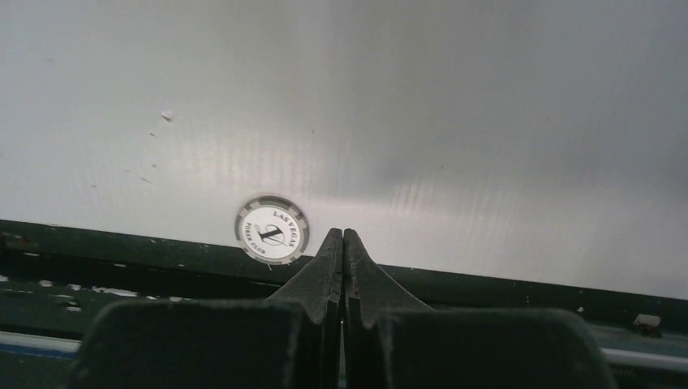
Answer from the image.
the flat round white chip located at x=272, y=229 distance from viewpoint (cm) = 19
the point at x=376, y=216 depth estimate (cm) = 18
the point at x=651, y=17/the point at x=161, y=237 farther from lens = point at x=161, y=237
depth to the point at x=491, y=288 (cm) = 20
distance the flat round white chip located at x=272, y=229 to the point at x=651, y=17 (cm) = 19
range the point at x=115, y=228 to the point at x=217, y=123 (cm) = 9
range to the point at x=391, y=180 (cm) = 17
